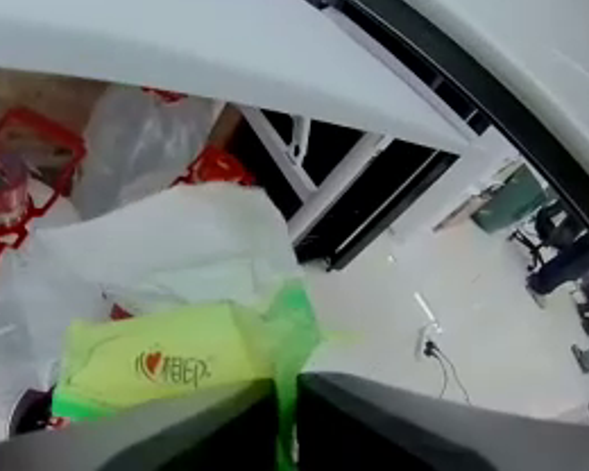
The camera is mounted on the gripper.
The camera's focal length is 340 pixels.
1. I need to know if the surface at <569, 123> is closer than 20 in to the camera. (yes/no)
Yes
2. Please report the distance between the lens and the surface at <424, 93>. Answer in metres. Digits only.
0.298
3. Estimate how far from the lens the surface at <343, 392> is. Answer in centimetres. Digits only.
9.2
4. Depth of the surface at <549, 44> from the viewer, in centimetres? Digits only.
22.5
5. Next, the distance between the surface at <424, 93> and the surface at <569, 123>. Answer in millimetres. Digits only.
130
